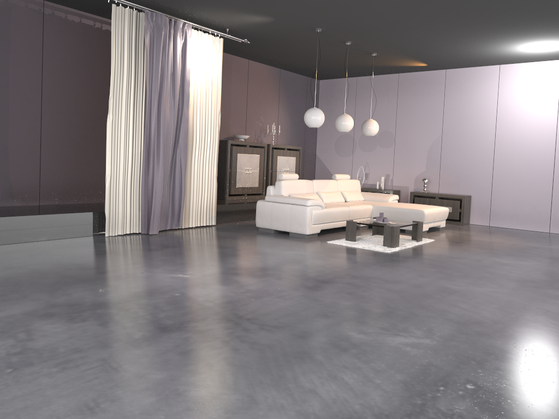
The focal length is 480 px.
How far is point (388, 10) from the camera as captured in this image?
6126 millimetres

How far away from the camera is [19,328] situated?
2.77 meters

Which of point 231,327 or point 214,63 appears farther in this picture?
point 214,63

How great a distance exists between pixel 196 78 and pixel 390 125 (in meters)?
4.89

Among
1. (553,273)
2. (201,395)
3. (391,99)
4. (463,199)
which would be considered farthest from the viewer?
(391,99)

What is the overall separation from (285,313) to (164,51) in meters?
4.28

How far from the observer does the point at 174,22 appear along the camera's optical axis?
6.45m

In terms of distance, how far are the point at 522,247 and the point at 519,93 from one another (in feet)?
11.2

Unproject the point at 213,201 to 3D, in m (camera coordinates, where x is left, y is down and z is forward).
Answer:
(1.01, 0.24, 7.39)

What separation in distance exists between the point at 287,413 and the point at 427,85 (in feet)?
29.1

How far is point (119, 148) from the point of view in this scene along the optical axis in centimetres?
605

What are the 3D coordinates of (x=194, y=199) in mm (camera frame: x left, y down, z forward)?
(1241, 202, 7069)

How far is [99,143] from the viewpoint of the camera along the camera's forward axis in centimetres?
709

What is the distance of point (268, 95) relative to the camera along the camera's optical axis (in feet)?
32.8

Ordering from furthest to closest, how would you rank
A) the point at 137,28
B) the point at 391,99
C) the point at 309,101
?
the point at 309,101, the point at 391,99, the point at 137,28

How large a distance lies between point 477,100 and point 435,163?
1426mm

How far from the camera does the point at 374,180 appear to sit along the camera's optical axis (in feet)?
34.6

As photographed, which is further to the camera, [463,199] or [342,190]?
[463,199]

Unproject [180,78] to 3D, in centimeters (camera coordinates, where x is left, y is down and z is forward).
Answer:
(135, -146, 663)

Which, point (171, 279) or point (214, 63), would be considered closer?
point (171, 279)

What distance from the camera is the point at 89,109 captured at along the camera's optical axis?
6935 millimetres

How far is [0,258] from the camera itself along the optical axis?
454cm

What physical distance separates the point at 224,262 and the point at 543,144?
653 cm
